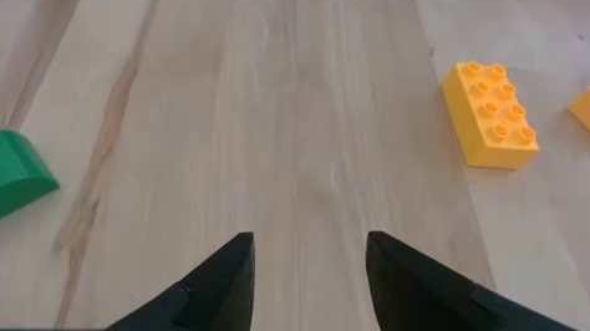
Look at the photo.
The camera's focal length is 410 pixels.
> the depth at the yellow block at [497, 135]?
0.20 m
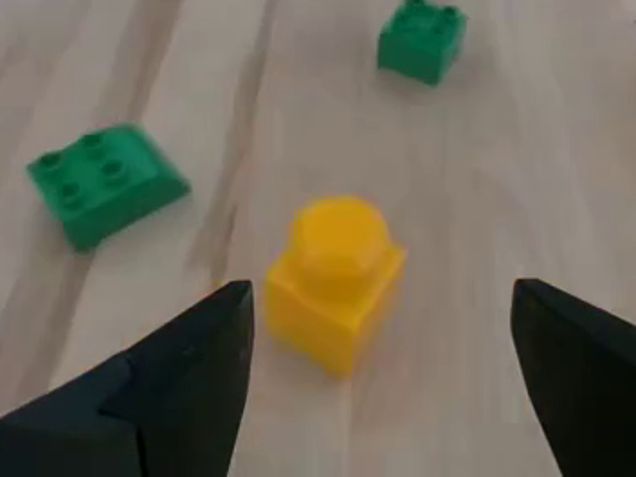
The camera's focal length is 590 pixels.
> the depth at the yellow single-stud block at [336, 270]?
0.13 m
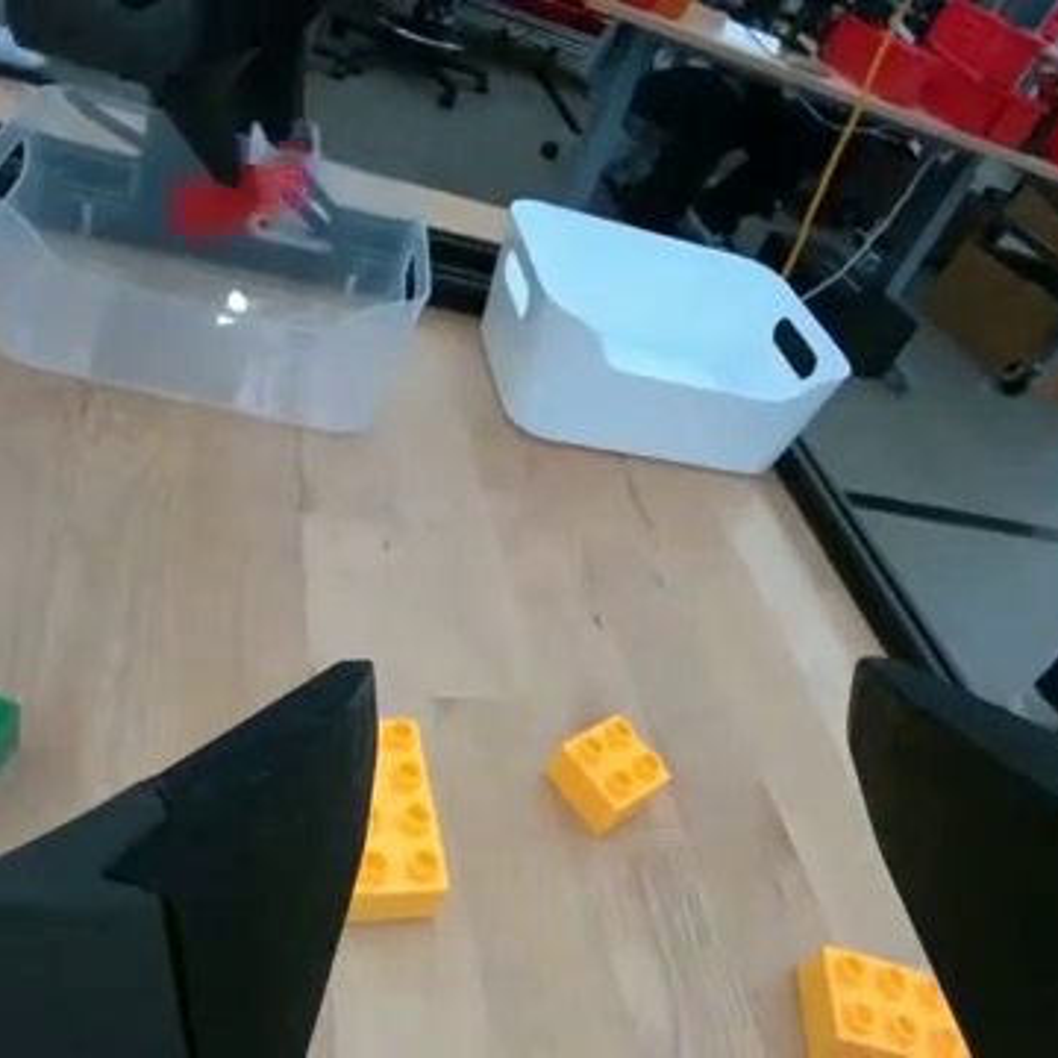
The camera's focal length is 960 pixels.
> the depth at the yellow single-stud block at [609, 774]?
0.32 m
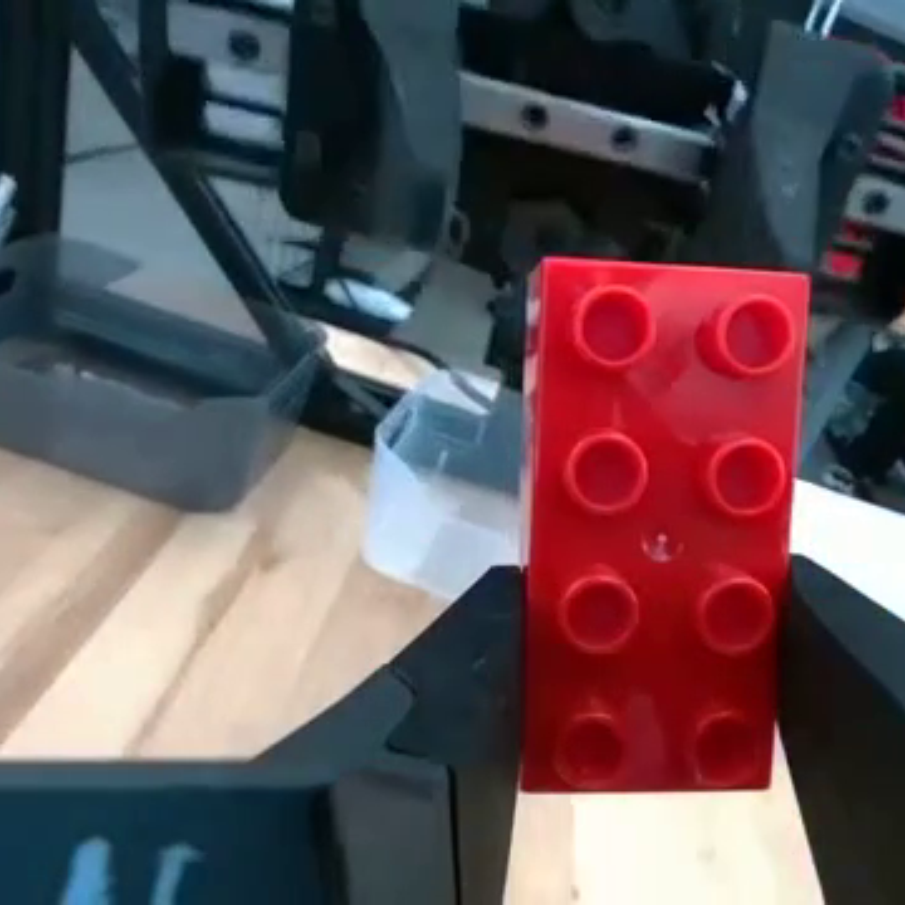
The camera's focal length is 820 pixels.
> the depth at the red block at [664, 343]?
0.09 m
